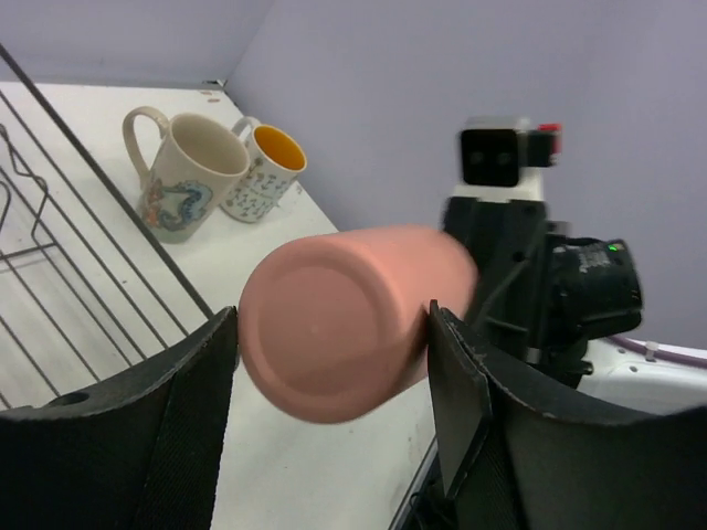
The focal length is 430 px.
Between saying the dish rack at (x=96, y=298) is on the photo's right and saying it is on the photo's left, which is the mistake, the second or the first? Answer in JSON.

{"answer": "the first"}

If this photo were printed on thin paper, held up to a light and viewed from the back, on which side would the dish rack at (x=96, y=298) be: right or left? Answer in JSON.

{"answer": "right"}

